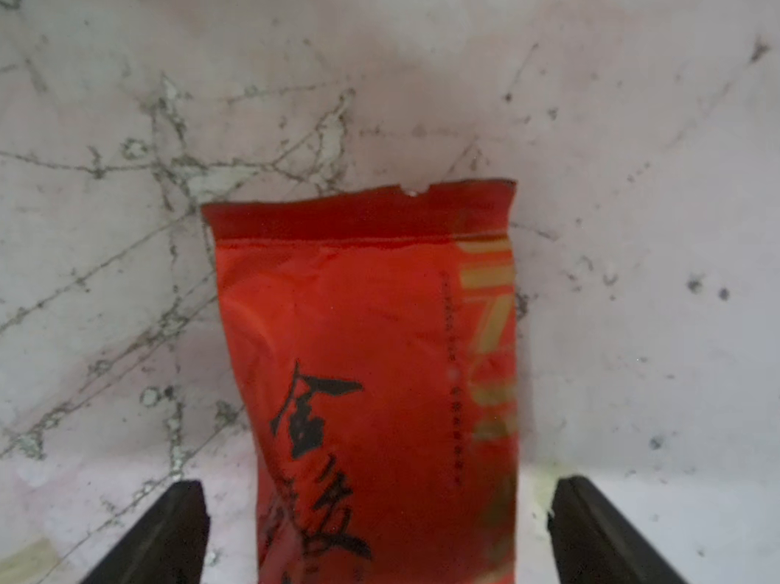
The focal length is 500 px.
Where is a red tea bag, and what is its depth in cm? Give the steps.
Position in the image: (366, 286)
Edges: (253, 433), (516, 430)
Size in the image = sqrt((516 - 253)**2 + (433 - 430)**2) = 263 px
Physical size ~ 4.8 cm
Depth = focal length * physical size / size in the image = 500 * 4.8 / 263 = 9.1 cm
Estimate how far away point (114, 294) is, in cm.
10.4
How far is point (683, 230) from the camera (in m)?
0.10
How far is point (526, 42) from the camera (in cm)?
9.2
